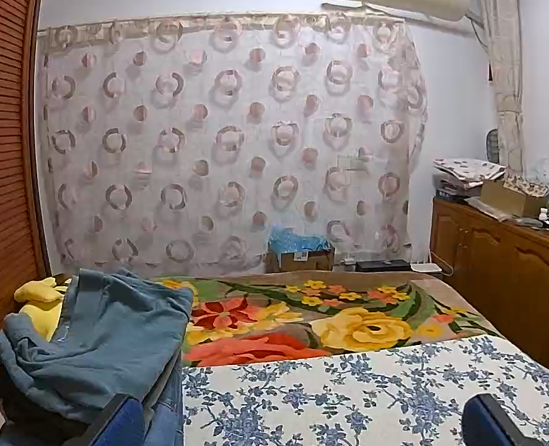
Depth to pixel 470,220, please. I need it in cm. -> 195
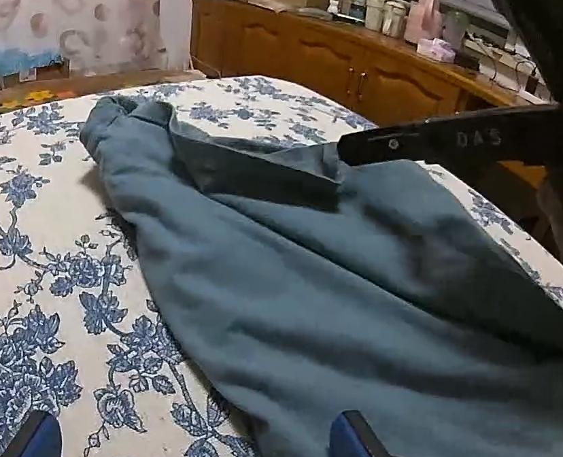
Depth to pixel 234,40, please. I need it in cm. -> 190
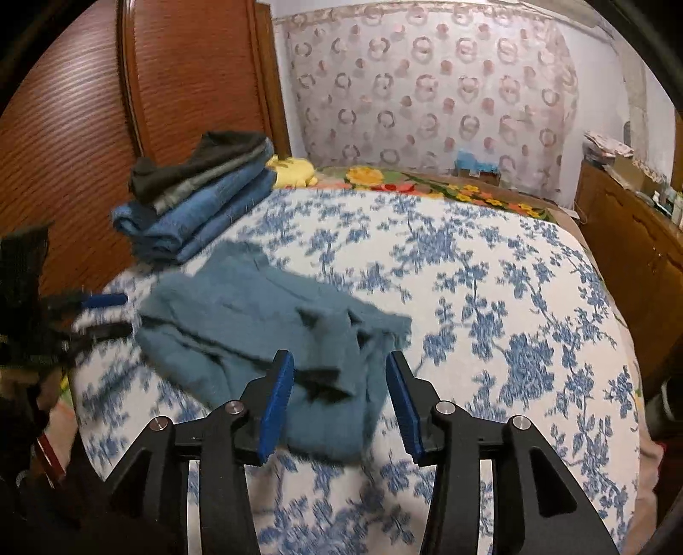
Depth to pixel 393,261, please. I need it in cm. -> 29
